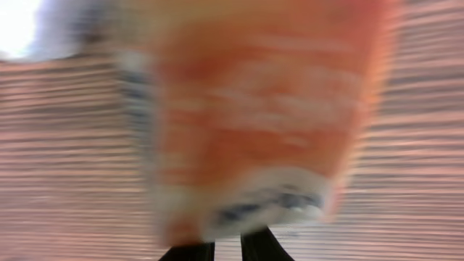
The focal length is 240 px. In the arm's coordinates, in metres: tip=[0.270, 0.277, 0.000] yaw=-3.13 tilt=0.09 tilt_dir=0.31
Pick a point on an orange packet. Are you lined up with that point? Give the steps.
Orange packet: pixel (266, 65)
Where the gripper would land: (231, 200)
Error right in the picture ≈ 0.010 m
Error up in the picture ≈ 0.059 m
Picture right, in the arm's axes = (cos(yaw), sin(yaw)) = (cos(-3.13), sin(-3.13)) = (-1.000, -0.012)
Picture up, in the arm's axes = (-sin(yaw), cos(yaw)) = (0.012, -1.000)
Move = error right × picture right + error up × picture up = 0.010 × (-1.000, -0.012) + 0.059 × (0.012, -1.000) = (-0.009, -0.059) m
Goal = tip + move = (0.270, 0.277) + (-0.009, -0.059) = (0.261, 0.218) m
Length of the move = √((-0.009)² + (-0.059)²) = 0.060 m
Lined up (within 0.02 m)? 0.060 ≥ 0.02, so no
